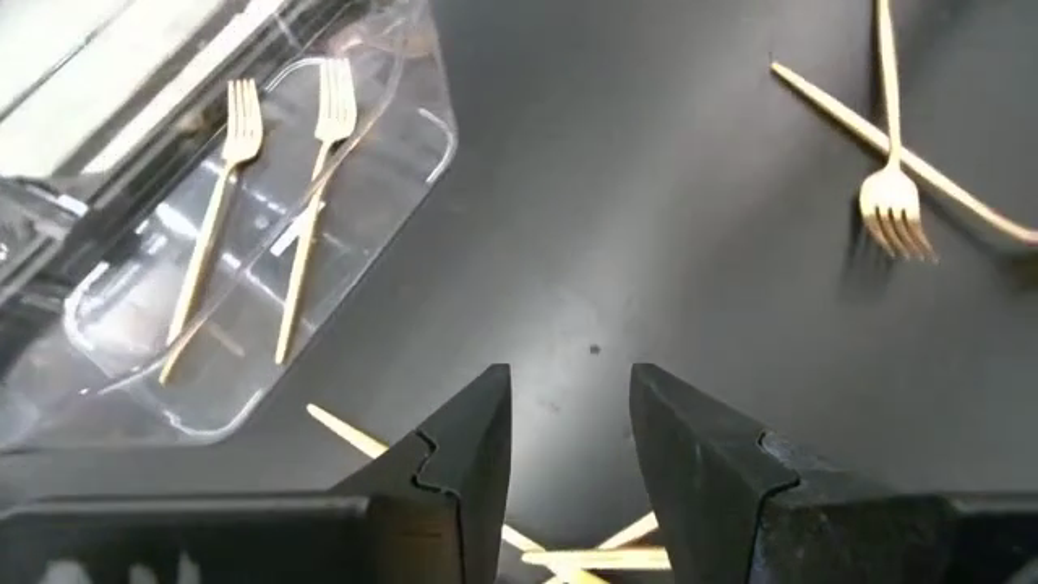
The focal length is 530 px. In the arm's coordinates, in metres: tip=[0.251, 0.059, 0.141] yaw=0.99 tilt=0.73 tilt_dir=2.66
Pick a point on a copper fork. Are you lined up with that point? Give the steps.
Copper fork: at (244, 143)
Going straight down, the gripper lands at: (578, 455)
Gap right in the image: about -0.201 m
Gap up in the image: about 0.190 m
Image right, in the arm's axes = (cos(yaw), sin(yaw)) = (cos(0.99), sin(0.99)) = (0.549, 0.836)
Image up, in the arm's axes = (-sin(yaw), cos(yaw)) = (-0.836, 0.549)
Move = gap right * image right + gap up * image up = -0.201 * (0.549, 0.836) + 0.190 * (-0.836, 0.549) = (-0.269, -0.064) m
New position = tip + move = (0.251, 0.059) + (-0.269, -0.064) = (-0.018, -0.005) m
Length of the move = sqrt((-0.269)^2 + (-0.064)^2) = 0.277 m
Lined up (within 0.02 m)? 0.277 >= 0.02, so no
